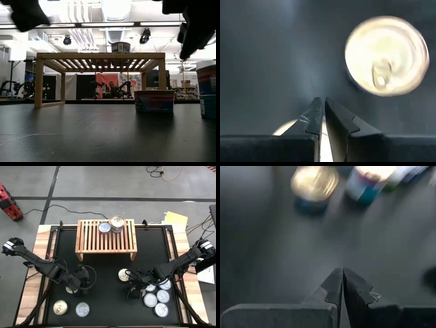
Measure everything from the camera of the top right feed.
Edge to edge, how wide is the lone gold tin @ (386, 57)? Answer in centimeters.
8.8 centimeters.

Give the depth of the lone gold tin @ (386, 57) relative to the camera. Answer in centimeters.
16.6 centimeters.

